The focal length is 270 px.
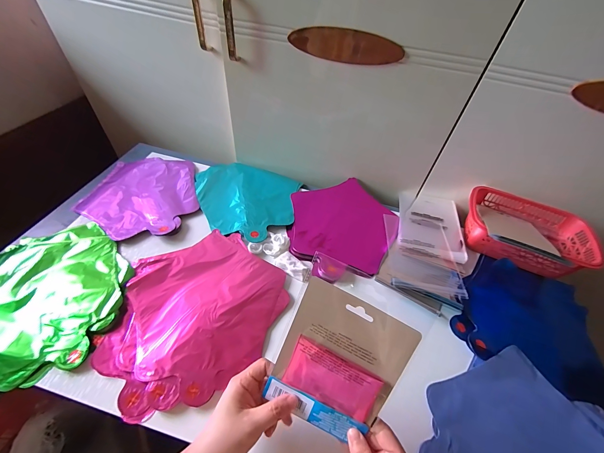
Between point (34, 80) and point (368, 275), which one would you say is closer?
point (368, 275)

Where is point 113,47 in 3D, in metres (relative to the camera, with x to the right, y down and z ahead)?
(-0.600, -0.571, 0.867)

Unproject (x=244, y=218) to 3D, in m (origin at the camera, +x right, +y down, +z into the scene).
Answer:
(-0.116, -0.016, 0.547)

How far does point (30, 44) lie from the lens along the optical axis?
798 millimetres

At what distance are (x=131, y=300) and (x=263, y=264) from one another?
8.38 inches

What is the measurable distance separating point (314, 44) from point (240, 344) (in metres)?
0.514

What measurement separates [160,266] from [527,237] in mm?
663

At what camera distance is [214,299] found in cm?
43.2

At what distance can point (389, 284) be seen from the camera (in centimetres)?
46.7

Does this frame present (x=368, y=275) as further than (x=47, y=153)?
No

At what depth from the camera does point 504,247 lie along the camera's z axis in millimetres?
504

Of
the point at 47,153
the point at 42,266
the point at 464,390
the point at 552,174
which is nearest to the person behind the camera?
the point at 464,390

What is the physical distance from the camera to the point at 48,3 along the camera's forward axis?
670mm

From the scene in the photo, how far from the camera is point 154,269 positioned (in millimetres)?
463

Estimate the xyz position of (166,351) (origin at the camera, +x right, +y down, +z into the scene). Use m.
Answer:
(-0.187, 0.173, 0.377)

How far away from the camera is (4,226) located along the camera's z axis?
0.742 m

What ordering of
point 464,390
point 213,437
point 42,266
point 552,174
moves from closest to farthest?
point 213,437 → point 464,390 → point 42,266 → point 552,174

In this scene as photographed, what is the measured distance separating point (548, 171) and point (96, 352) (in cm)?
91.7

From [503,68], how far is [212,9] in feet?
1.892

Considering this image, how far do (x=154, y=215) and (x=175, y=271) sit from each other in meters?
0.153

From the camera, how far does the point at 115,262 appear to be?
1.540 ft

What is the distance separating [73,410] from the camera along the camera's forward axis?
2.382 ft

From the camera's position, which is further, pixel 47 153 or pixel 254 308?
pixel 47 153
